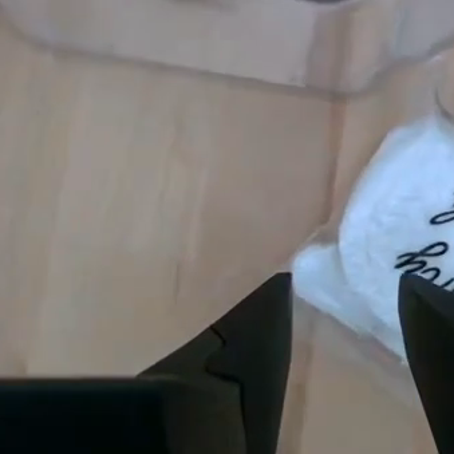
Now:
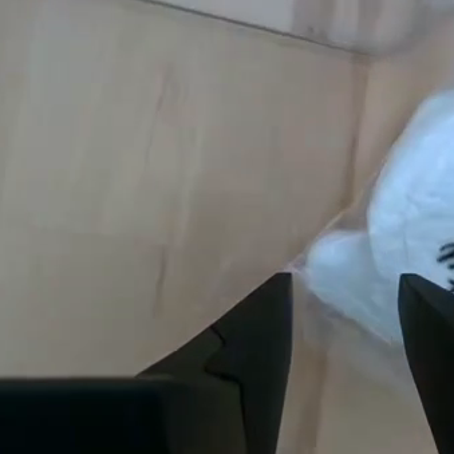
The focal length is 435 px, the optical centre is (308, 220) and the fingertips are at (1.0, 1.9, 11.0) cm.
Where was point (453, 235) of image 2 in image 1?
[408, 246]
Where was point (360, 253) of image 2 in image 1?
[333, 262]
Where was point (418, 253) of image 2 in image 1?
[379, 262]
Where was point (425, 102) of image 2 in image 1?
[388, 136]
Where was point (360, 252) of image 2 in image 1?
[333, 261]
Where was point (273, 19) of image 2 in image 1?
[263, 73]
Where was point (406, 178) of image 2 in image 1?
[369, 201]
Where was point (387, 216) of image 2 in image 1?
[354, 232]
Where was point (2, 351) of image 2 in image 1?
[52, 349]
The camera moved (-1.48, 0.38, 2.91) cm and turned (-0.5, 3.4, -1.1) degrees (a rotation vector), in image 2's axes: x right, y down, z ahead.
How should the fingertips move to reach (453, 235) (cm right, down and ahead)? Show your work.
Same point in image 1: (408, 246)
Lens distortion: small
Corrected for the turn = (408, 246) rotated by (0.5, -3.4, 1.1) degrees = (381, 244)
Shift in x = 381 - 453 = -72 px
Pixels from centre = 381 - 308 = 73 px
Depth = (focal length × move right - pixels from centre × move ahead) / shift = (435 × (-1.48) - 73 × 2.91) / (-72) = (-643.8 - 212.43) / (-72) = -856.23 / (-72) = 11.9 cm
Right of the camera = (x - centre x) × depth / focal length = (453 - 308) × 11.9 / 435 = 4.0 cm
Down from the camera = (y - centre y) × depth / focal length = (235 - 220) × 11.9 / 435 = 0.4 cm
Offset = (right, down, depth) - fingertips = (4.0, 0.4, 11.9) - (1.0, 1.9, 11.0) = (3.0, -1.5, 0.9) cm
If I closed now, would that point be between the fingertips? maybe
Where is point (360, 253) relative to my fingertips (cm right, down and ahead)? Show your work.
Same point in image 1: (333, 262)
Lens distortion: small
Corrected for the turn = (333, 262) rotated by (0.5, -3.4, 1.1) degrees = (306, 258)
Shift in x = 306 - 360 = -54 px
Pixels from centre = 306 - 308 = -2 px
Depth = (focal length × move right - pixels from centre × move ahead) / shift = (435 × (-1.48) - (-2) × 2.91) / (-54) = (-643.8 - (-5.82)) / (-54) = -637.98 / (-54) = 11.8 cm
Right of the camera = (x - centre x) × depth / focal length = (360 - 308) × 11.8 / 435 = 1.4 cm
Down from the camera = (y - centre y) × depth / focal length = (253 - 220) × 11.8 / 435 = 0.9 cm
Offset = (right, down, depth) - fingertips = (1.4, 0.9, 11.8) - (1.0, 1.9, 11.0) = (0.4, -1.0, 0.8) cm
If I closed now, would that point be between the fingertips? maybe
